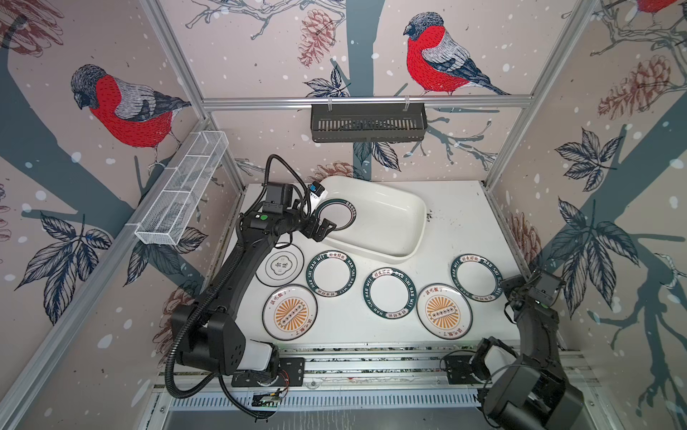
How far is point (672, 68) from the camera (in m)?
0.52
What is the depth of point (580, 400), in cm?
39.6
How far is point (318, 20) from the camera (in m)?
0.78
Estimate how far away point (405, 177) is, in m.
1.26
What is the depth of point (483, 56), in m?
0.86
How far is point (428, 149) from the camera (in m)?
1.15
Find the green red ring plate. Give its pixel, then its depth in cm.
(349, 205), 113.0 cm
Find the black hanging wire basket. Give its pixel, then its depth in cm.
(329, 120), 96.2 cm
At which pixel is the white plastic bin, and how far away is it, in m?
(390, 226), 1.066 m
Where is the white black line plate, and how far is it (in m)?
(281, 266), 0.964 m
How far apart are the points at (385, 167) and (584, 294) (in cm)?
81.9
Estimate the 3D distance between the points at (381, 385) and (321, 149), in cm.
87.8
